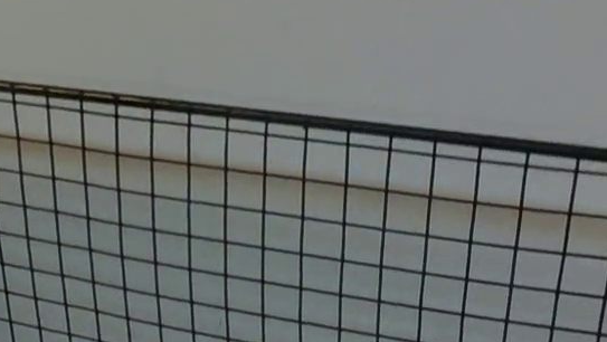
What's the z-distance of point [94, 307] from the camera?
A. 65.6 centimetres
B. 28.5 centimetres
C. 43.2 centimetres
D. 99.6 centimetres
C
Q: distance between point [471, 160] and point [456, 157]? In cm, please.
0.5 centimetres
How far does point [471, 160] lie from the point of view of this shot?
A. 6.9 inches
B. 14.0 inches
B
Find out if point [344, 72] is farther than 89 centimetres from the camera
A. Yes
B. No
B
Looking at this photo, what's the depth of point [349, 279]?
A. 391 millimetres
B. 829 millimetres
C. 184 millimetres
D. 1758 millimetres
A
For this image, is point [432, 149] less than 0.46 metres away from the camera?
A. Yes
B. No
A
